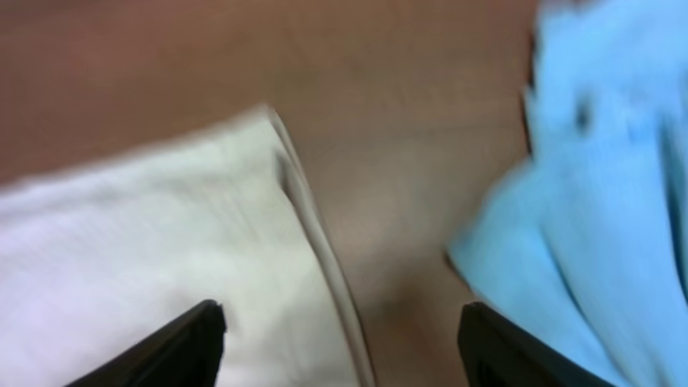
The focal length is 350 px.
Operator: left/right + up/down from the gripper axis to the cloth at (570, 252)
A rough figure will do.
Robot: right 11 cm / down 2 cm
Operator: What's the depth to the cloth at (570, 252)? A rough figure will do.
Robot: ~16 cm
